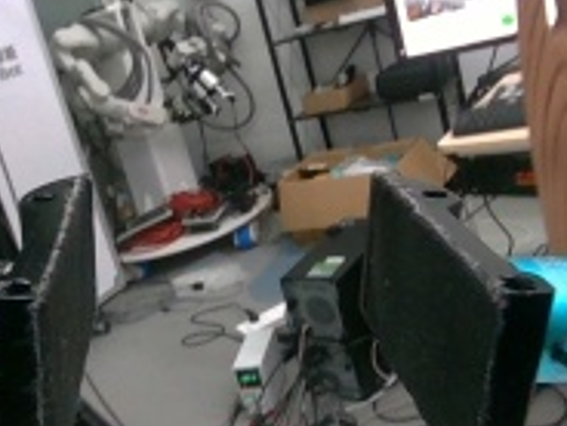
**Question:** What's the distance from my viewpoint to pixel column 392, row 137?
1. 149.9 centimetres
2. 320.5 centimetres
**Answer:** 2

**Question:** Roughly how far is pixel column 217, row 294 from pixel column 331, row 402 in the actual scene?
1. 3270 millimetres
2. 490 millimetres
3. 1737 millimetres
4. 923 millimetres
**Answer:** 4

